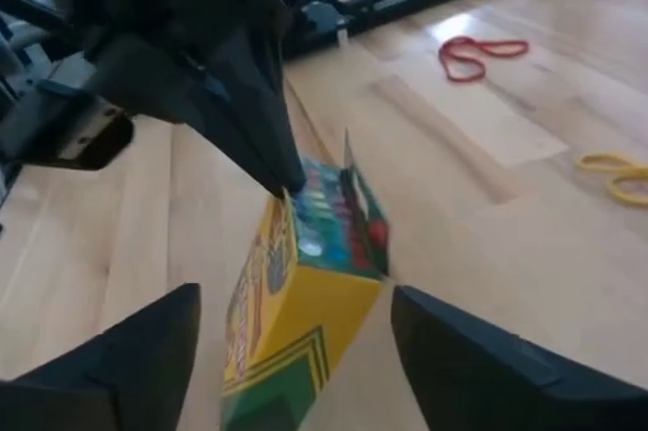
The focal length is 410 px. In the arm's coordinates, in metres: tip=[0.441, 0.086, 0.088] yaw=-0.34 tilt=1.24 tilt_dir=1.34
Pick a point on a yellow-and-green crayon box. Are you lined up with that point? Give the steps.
Yellow-and-green crayon box: pixel (314, 270)
Going straight down, the gripper lands at: (323, 349)
Error right in the picture: about 0.003 m
Error up in the picture: about 0.009 m
Picture right, in the arm's axes = (cos(yaw), sin(yaw)) = (cos(-0.34), sin(-0.34)) = (0.943, -0.333)
Picture up, in the arm's axes = (-sin(yaw), cos(yaw)) = (0.333, 0.943)
Move = error right * picture right + error up * picture up = 0.003 * (0.943, -0.333) + 0.009 * (0.333, 0.943) = (0.006, 0.007) m
New position = tip + move = (0.441, 0.086) + (0.006, 0.007) = (0.447, 0.093) m
Length of the move = sqrt(0.006^2 + 0.007^2) = 0.009 m
Lined up (within 0.02 m)? 0.009 < 0.02, so yes
